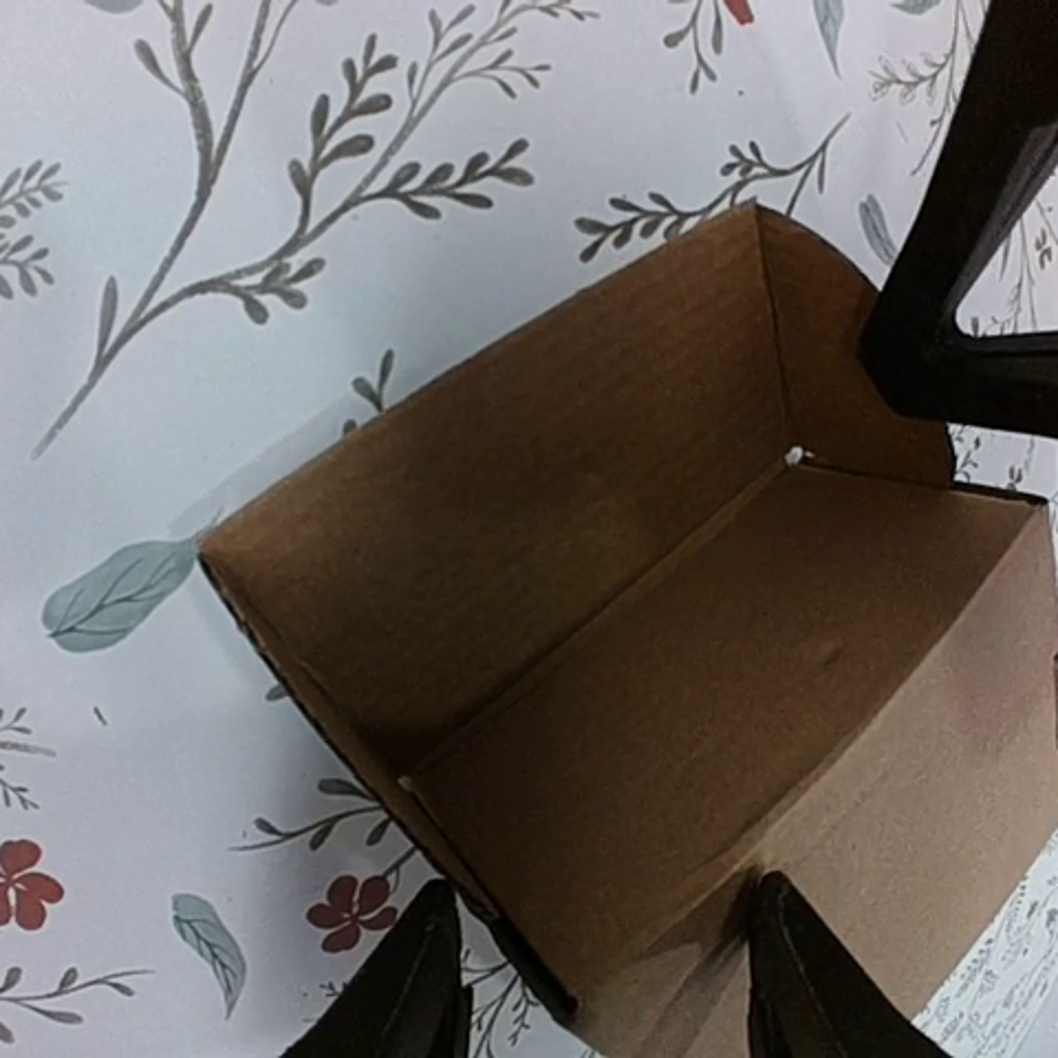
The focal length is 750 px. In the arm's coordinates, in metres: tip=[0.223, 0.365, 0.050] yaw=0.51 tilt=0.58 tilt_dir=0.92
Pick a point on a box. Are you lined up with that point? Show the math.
Box: pixel (657, 622)
Where the gripper would land: (602, 912)
Gap right in the picture ~ 0.032 m
Gap up in the picture ~ 0.027 m
Picture right, in the arm's axes = (cos(yaw), sin(yaw)) = (cos(0.51), sin(0.51)) = (0.873, 0.488)
Picture up, in the arm's axes = (-sin(yaw), cos(yaw)) = (-0.488, 0.873)
Move = gap right * picture right + gap up * picture up = 0.032 * (0.873, 0.488) + 0.027 * (-0.488, 0.873) = (0.015, 0.039) m
Goal = tip + move = (0.223, 0.365) + (0.015, 0.039) = (0.238, 0.404) m
Distance to move = sqrt(0.015**2 + 0.039**2) = 0.042 m
Lined up (within 0.02 m)? 0.042 >= 0.02, so no
